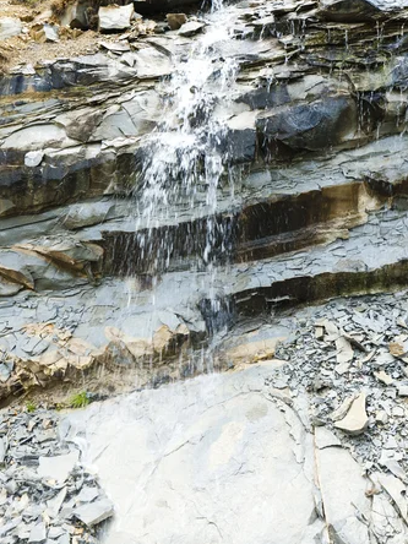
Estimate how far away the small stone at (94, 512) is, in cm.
409.8
